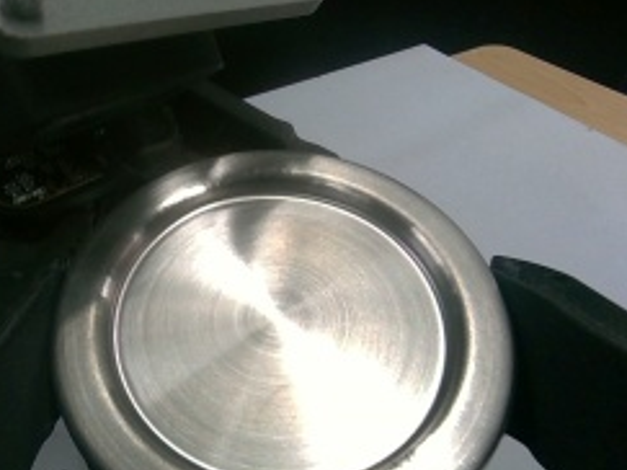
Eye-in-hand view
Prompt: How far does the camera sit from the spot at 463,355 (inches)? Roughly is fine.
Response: 3 inches

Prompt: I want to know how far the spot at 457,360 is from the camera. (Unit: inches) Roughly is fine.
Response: 3 inches

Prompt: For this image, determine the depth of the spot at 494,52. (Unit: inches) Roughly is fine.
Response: 24 inches

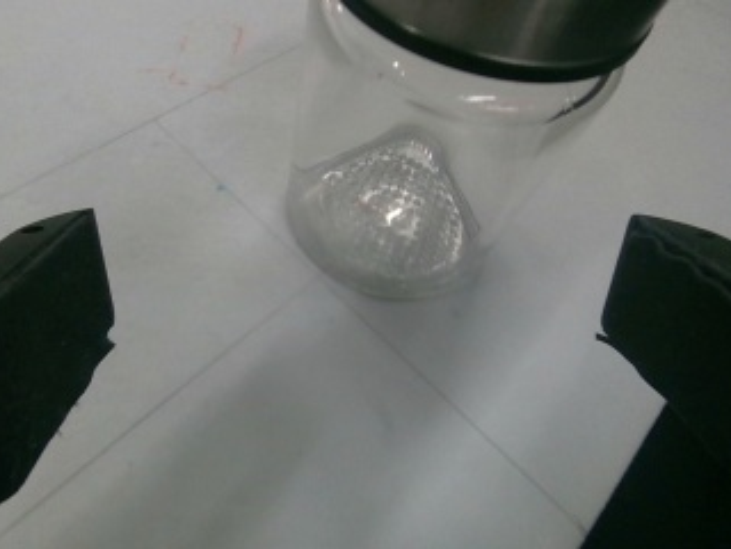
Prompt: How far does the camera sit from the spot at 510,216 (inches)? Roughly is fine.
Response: 8 inches

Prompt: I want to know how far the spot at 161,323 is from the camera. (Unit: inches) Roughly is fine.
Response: 6 inches

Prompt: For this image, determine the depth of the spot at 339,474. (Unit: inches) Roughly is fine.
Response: 5 inches

